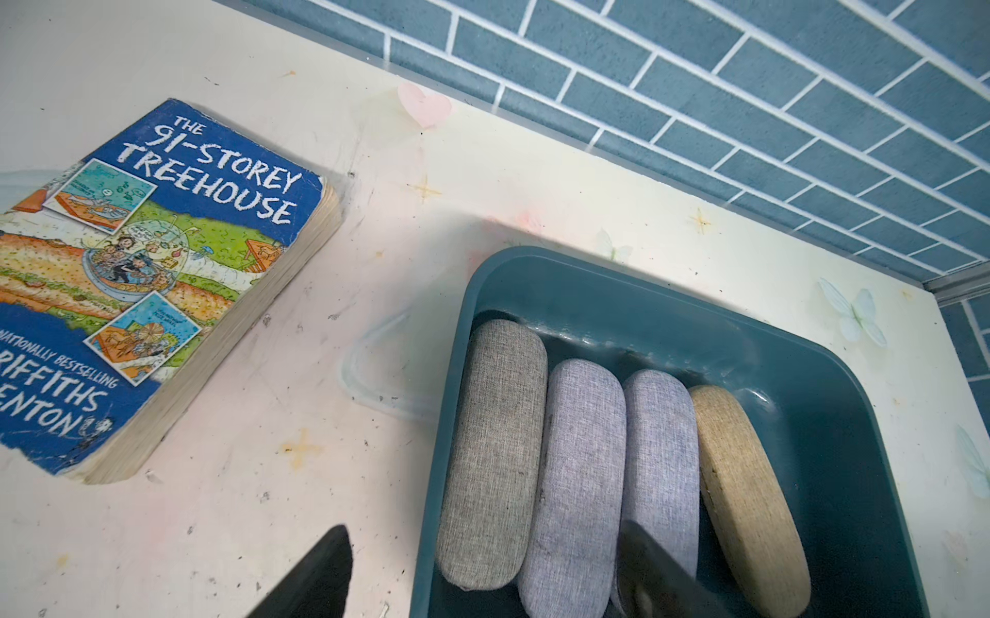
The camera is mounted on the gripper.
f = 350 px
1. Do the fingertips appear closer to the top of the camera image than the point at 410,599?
Yes.
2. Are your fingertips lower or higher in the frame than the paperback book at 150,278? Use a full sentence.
The fingertips are lower in the frame.
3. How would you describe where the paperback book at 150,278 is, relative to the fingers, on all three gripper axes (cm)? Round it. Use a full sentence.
Relative to the gripper's fingertips, the paperback book at 150,278 is positioned 19 centimeters left, 2 centimeters up and 13 centimeters forward.
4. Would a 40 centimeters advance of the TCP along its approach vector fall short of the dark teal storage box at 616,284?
no
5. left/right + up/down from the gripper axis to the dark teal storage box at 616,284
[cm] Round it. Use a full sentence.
The lateral and vertical move bringing the gripper in line with the dark teal storage box at 616,284 is 9 centimeters right and 0 centimeters up.
